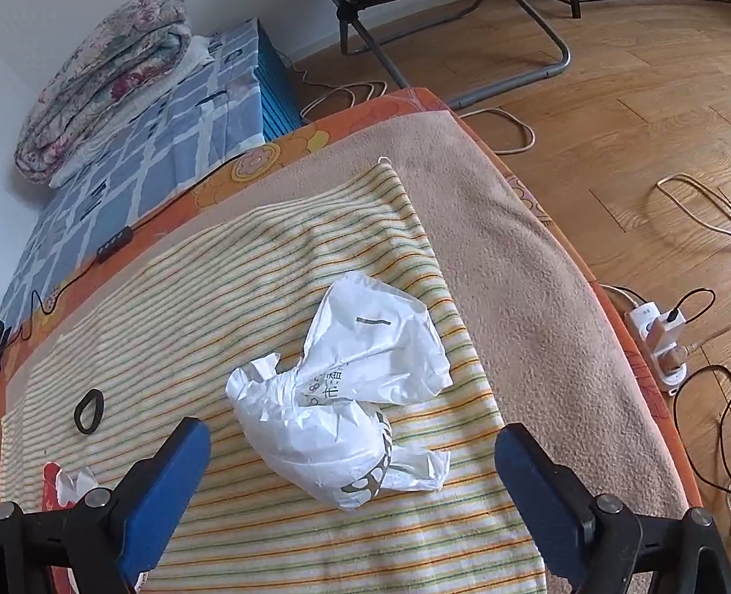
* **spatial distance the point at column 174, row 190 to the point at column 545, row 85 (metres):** 0.868
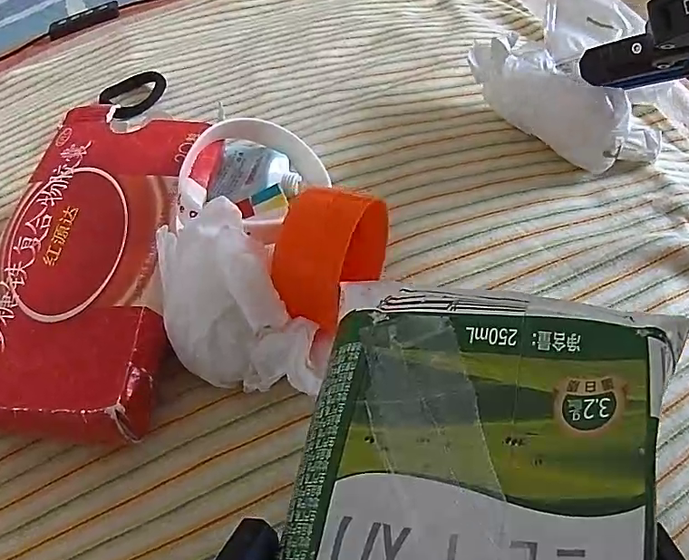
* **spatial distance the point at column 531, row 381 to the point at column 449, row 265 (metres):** 0.109
